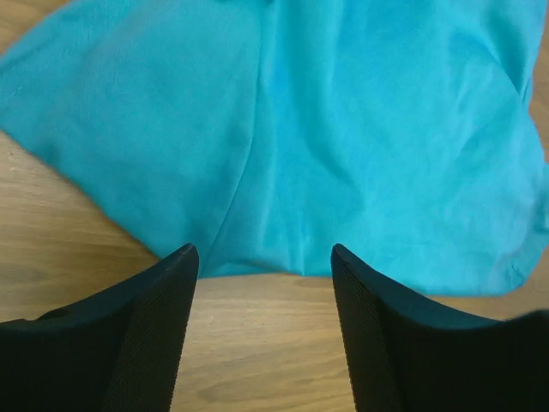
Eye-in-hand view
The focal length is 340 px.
Can you tell how far point x=129, y=218 is from the camera? No need to be exact.
Answer:
7 inches
Find the distance between point x=26, y=376 and the camera. No need to be exact.
Answer:
2 inches
If I'm looking through this camera, how far away is point x=302, y=112? No need to be exact.
Answer:
9 inches
